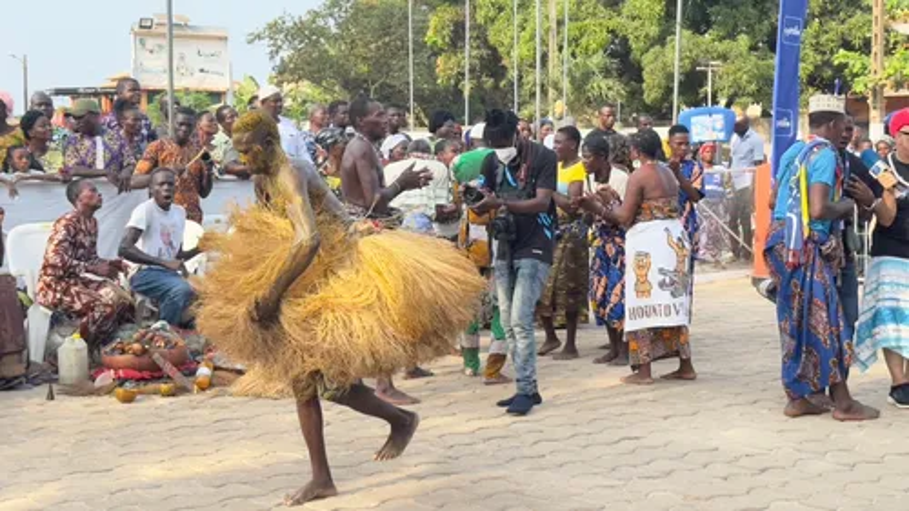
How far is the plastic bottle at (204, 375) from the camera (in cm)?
873.4
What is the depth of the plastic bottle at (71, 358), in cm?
885.9
